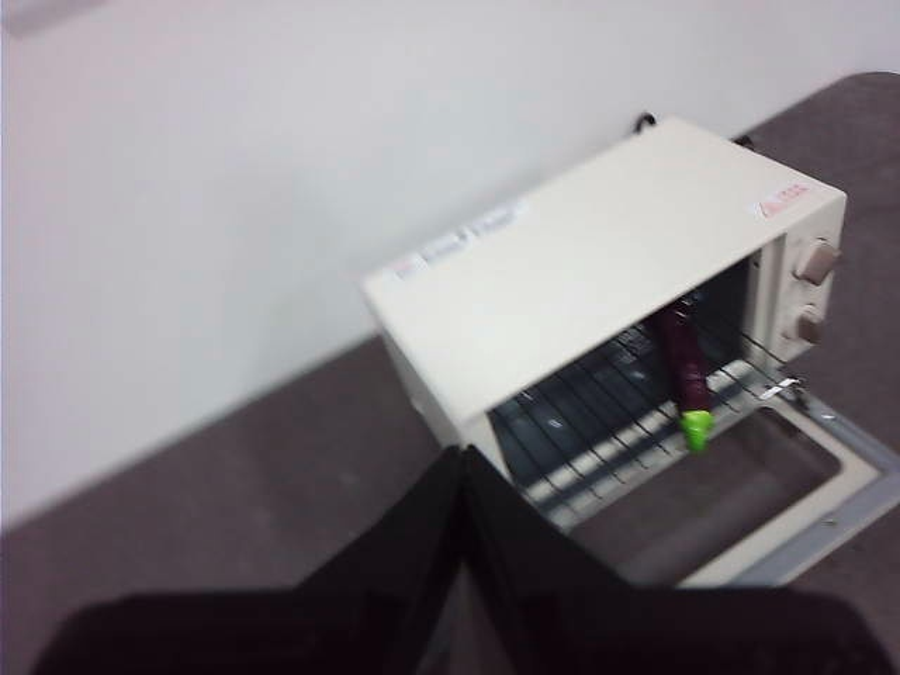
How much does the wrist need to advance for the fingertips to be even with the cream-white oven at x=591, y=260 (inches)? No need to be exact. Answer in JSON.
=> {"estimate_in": 16}
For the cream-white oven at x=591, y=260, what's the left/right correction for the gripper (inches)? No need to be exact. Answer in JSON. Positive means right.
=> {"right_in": 4}
